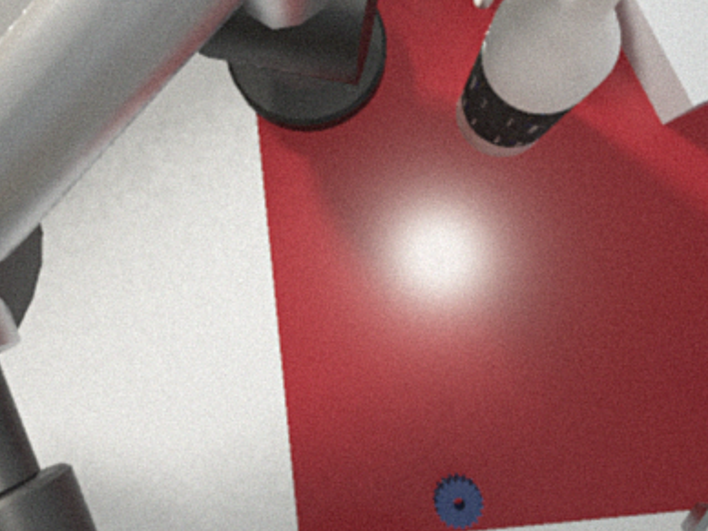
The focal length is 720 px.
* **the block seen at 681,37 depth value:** 545 millimeters
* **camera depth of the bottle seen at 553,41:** 381 millimeters
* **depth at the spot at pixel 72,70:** 345 millimeters
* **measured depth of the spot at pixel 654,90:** 589 millimeters
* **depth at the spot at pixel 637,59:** 590 millimeters
